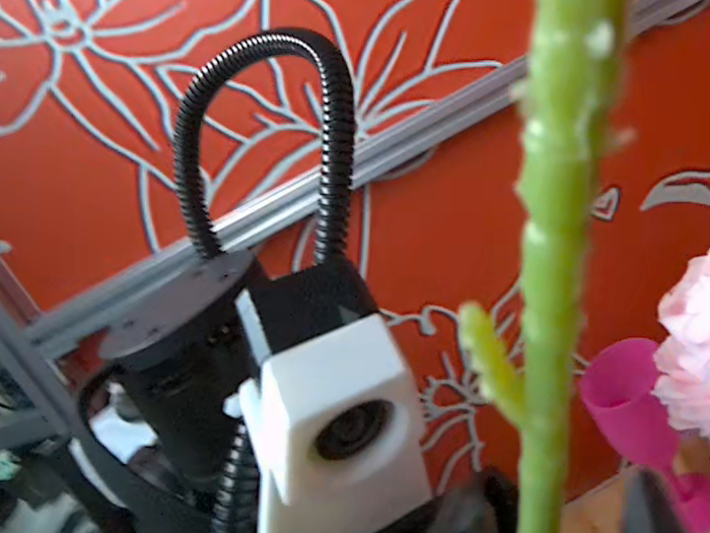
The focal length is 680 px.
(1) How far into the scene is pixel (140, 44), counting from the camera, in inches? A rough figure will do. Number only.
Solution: 26
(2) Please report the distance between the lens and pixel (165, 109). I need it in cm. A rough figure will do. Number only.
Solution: 68
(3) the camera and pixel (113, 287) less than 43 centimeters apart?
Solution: No.
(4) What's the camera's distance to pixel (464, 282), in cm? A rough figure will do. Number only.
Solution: 73
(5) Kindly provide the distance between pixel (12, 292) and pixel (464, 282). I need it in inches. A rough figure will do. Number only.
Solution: 16
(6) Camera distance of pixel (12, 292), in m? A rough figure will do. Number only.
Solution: 0.75
